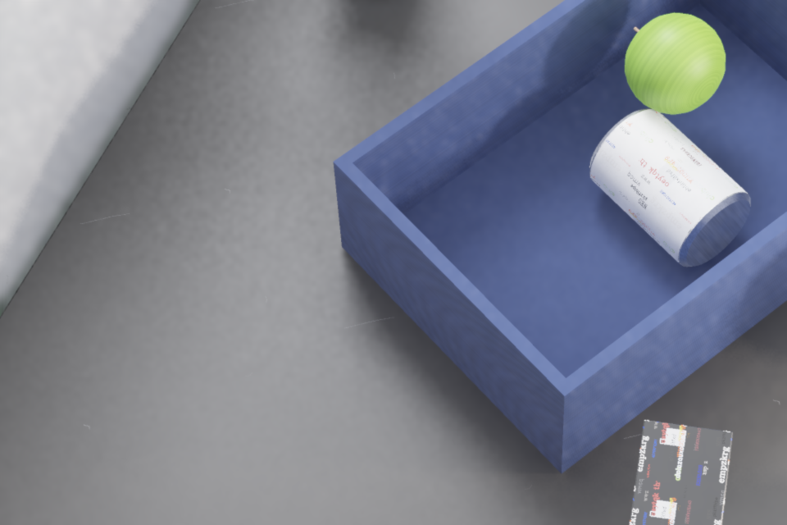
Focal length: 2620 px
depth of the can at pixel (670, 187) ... 2.0 m.
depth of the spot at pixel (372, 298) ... 2.0 m.
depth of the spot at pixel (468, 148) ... 2.1 m.
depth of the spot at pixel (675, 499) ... 1.7 m.
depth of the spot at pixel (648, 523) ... 1.7 m.
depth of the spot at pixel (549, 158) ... 2.1 m.
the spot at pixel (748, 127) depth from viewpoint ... 2.1 m.
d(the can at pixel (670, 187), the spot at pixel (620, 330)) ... 0.1 m.
